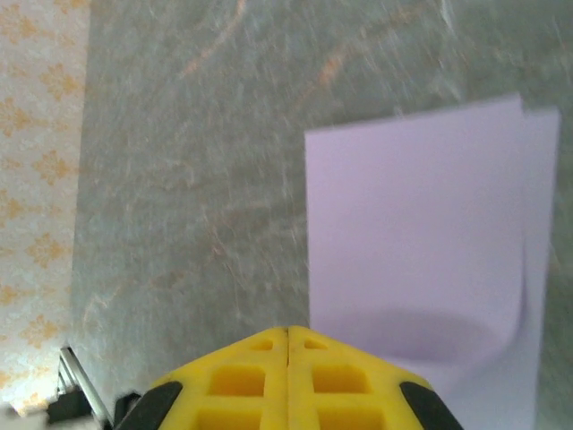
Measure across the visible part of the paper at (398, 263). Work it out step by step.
True span ≈ 10.7 cm
Edges: (309, 263), (545, 263)
Span in the image = 545 − 309 = 236 px
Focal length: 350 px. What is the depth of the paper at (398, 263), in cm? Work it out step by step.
Distance from the camera = focal length × true span / span in the image = 350 × 10.7 / 236 = 15.9 cm
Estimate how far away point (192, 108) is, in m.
0.298
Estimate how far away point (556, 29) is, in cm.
11.6
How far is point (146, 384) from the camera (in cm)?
34.7
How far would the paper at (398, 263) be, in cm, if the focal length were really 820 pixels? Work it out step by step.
Distance from the camera = focal length × true span / span in the image = 820 × 10.7 / 236 = 37.2 cm
